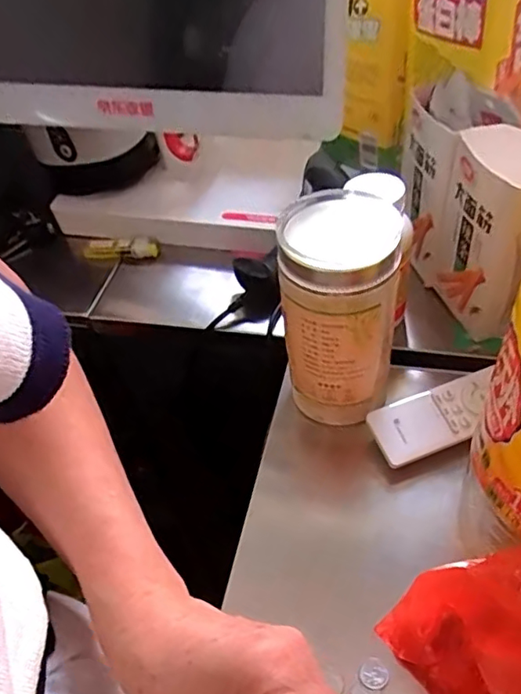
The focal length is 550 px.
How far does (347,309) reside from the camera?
35.3 centimetres

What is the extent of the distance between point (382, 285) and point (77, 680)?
276 millimetres

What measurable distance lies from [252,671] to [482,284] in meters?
0.345

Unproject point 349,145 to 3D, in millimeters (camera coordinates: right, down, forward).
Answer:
(105, -204, 676)

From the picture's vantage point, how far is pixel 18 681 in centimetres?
20.0

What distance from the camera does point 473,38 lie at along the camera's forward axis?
490mm

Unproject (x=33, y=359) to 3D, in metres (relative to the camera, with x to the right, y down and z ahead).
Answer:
(-0.080, 0.009, 0.213)

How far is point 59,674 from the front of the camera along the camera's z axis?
0.247 m

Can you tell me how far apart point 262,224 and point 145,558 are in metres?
0.389

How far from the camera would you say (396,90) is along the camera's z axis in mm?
591

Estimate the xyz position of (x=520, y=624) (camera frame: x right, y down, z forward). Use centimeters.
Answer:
(10.6, 11.3, 19.4)

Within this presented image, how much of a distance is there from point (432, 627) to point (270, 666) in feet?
0.453

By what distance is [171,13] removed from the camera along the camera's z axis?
159.4 centimetres

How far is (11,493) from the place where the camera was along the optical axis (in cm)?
30.6

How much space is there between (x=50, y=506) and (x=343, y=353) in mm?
204

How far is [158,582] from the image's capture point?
243mm

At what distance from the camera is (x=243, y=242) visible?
58.1 cm
